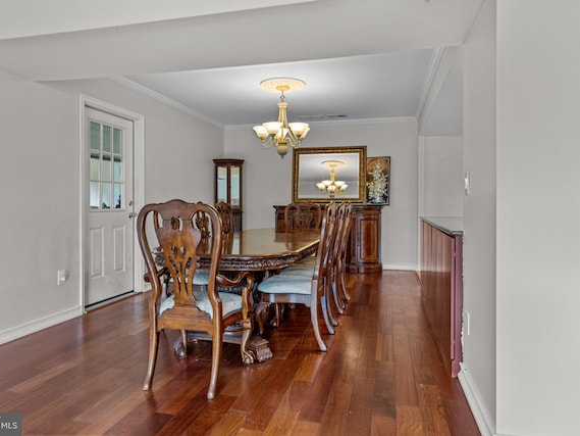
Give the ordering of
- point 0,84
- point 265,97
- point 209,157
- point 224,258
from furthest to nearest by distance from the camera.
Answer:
1. point 209,157
2. point 265,97
3. point 0,84
4. point 224,258

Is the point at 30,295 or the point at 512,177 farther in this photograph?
the point at 30,295

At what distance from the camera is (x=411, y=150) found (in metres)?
6.47

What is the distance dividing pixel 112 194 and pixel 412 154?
4.30 meters

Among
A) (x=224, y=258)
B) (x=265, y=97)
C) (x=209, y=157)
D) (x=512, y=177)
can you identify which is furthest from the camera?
(x=209, y=157)

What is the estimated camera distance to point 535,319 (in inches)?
65.2

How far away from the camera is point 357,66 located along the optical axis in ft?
13.3

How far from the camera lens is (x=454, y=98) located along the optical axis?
3.93m

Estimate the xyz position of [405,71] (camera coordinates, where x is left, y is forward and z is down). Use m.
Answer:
(-1.14, 4.22, -1.44)

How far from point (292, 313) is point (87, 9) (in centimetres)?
283

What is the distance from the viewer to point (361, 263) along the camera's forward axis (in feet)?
20.6

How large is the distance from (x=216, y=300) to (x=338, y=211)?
1536 millimetres

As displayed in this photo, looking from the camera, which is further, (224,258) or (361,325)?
(361,325)

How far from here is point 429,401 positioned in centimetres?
213

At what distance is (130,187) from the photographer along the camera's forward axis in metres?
4.66

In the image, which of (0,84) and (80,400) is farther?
(0,84)

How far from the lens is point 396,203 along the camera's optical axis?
21.5 ft

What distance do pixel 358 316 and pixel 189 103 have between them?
347 cm

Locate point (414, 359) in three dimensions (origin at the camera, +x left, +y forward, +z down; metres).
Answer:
(-0.79, 2.70, 0.90)

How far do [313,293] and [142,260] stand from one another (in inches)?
104

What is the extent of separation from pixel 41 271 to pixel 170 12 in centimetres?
241

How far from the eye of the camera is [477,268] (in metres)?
2.08

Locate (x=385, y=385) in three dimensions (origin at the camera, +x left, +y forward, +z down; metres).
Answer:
(-0.52, 2.32, 0.91)
